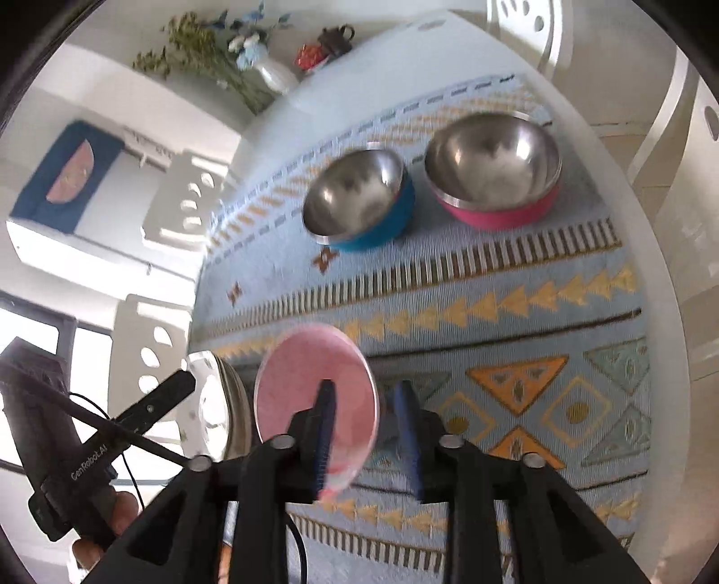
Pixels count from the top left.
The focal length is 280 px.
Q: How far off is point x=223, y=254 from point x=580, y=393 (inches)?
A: Best guess: 23.7in.
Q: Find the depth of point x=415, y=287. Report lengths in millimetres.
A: That's 259mm.
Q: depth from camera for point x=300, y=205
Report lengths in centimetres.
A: Depth: 39.5cm.
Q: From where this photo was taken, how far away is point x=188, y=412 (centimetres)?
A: It's about 38.8cm away.
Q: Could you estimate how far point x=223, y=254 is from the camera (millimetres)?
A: The camera is 506mm from point x=223, y=254.
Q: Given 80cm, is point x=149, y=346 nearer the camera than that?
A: Yes
